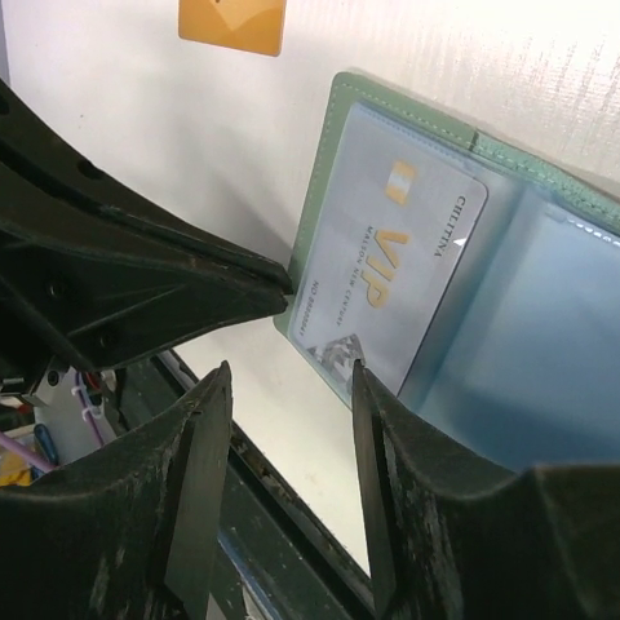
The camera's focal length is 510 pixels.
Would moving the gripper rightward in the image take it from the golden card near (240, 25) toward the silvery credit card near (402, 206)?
yes

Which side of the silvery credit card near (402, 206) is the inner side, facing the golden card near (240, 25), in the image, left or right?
left

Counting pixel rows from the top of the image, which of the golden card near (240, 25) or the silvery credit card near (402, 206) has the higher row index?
the silvery credit card

